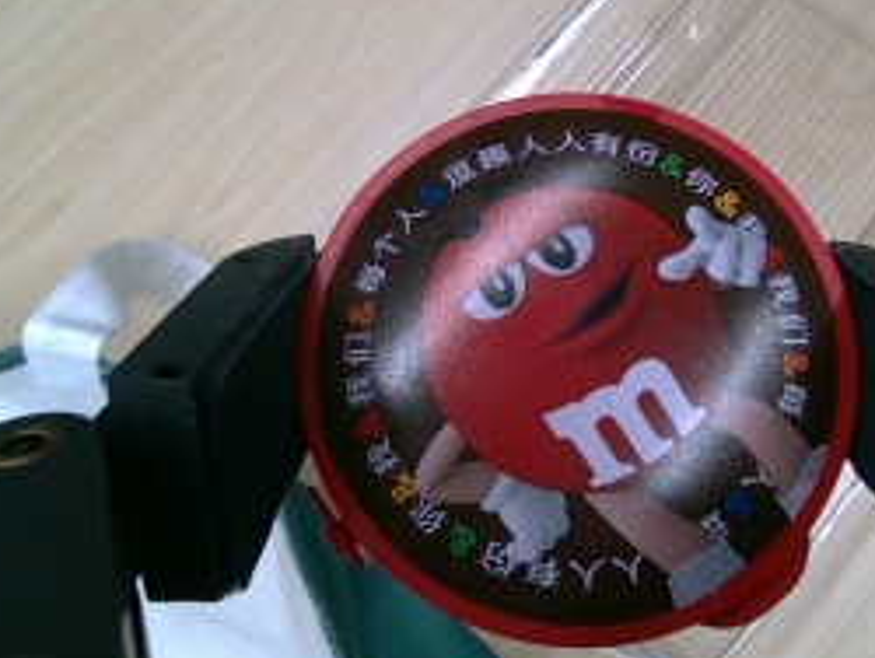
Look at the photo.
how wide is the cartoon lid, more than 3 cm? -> Yes.
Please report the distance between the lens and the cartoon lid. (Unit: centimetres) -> 8.1 cm.
